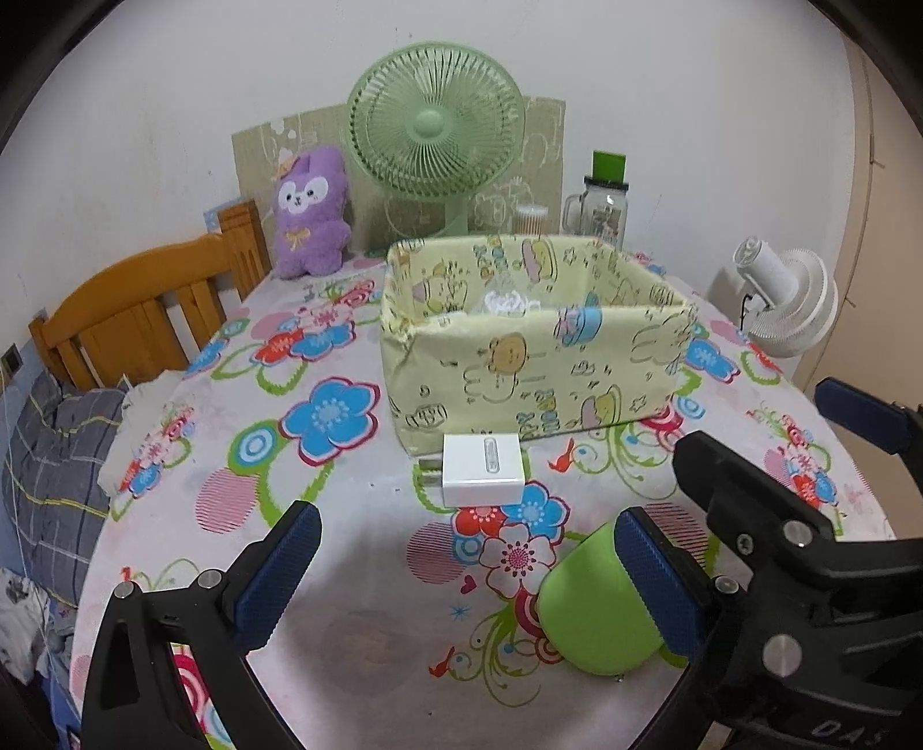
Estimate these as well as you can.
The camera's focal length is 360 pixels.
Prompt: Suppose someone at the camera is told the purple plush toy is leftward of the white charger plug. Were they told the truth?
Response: Yes

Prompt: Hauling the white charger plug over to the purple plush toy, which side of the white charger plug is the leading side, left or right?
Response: Left

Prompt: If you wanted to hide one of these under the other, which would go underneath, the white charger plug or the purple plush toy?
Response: The white charger plug

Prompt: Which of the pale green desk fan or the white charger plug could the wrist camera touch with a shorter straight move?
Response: The white charger plug

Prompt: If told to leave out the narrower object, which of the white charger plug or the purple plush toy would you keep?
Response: The purple plush toy

